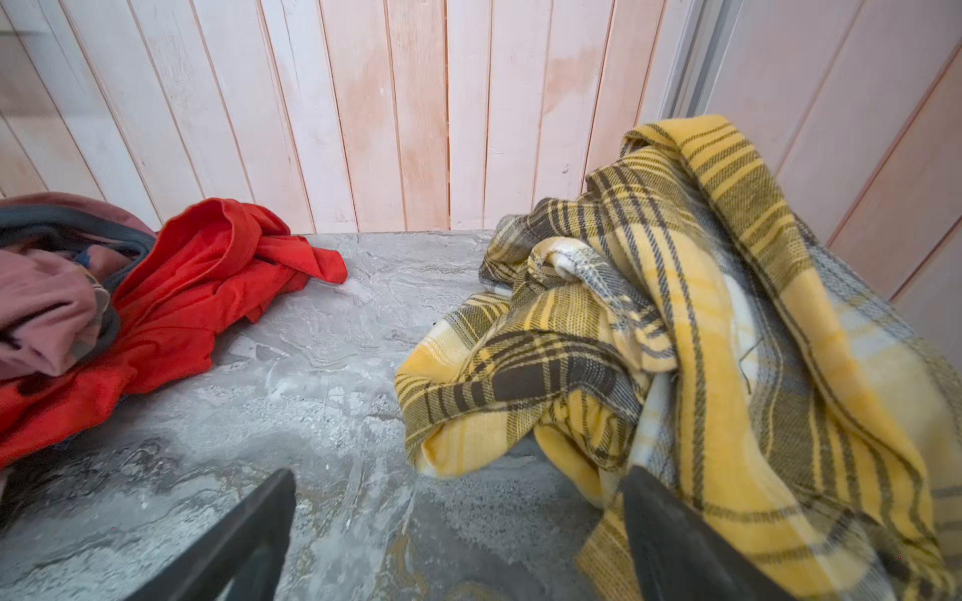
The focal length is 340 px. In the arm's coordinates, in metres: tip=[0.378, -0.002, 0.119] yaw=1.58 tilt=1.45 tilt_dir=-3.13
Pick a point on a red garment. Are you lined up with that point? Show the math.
Red garment: pixel (198, 291)
Spot straight below the gripper: below the image
Error right in the image ≈ -0.220 m
Error up in the image ≈ 0.190 m
Image right, in the arm's axes = (cos(yaw), sin(yaw)) = (cos(1.58), sin(1.58)) = (-0.009, 1.000)
Image up, in the arm's axes = (-sin(yaw), cos(yaw)) = (-1.000, -0.009)
Move = error right · image right + error up · image up = -0.220 · (-0.009, 1.000) + 0.190 · (-1.000, -0.009) = (-0.188, -0.222) m
Goal = tip + move = (0.378, -0.002) + (-0.188, -0.222) = (0.190, -0.224) m
Length of the move = √((-0.188)² + (-0.222)²) = 0.291 m
Lined up (within 0.02 m)? 0.291 ≥ 0.02, so no
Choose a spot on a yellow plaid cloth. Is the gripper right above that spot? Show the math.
Yellow plaid cloth: pixel (677, 338)
Spot straight below the gripper: below the image
Error right in the image ≈ 0.079 m
Error up in the image ≈ 0.042 m
Image right, in the arm's axes = (cos(yaw), sin(yaw)) = (cos(1.58), sin(1.58)) = (-0.009, 1.000)
Image up, in the arm's axes = (-sin(yaw), cos(yaw)) = (-1.000, -0.009)
Move = error right · image right + error up · image up = 0.079 · (-0.009, 1.000) + 0.042 · (-1.000, -0.009) = (-0.043, 0.079) m
Goal = tip + move = (0.378, -0.002) + (-0.043, 0.079) = (0.335, 0.077) m
Length of the move = √((-0.043)² + 0.079²) = 0.090 m
Lined up (within 0.02 m)? 0.090 ≥ 0.02, so no
